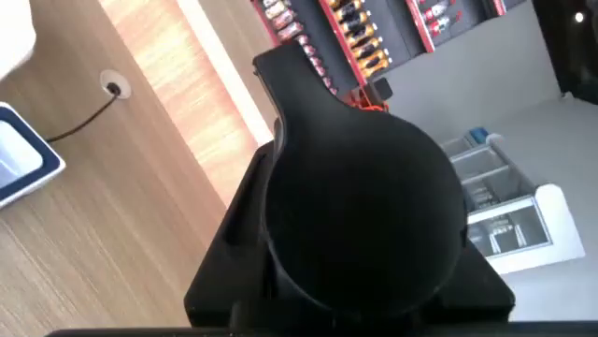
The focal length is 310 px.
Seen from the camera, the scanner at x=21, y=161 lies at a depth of 344 millimeters.
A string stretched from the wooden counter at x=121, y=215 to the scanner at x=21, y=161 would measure 178 millimeters.
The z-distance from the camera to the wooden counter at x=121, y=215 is 497 millimeters.
